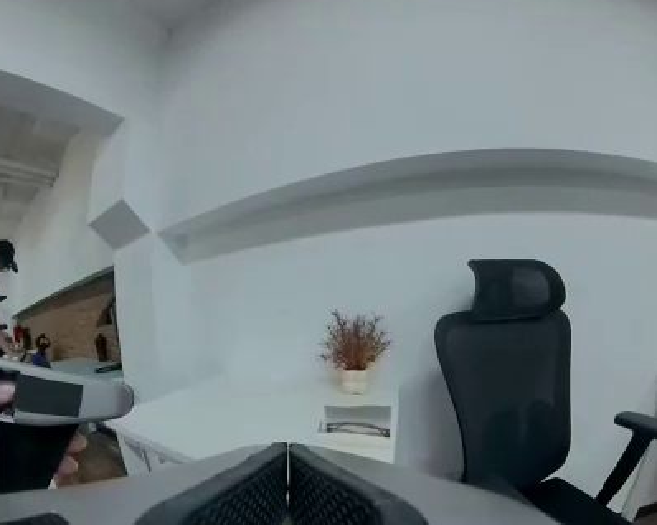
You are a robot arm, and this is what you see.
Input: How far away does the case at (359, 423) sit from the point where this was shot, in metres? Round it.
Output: 0.47 metres
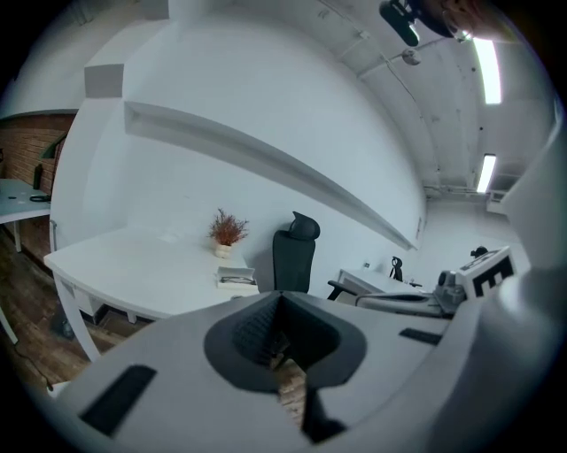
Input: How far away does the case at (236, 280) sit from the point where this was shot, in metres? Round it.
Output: 0.50 metres
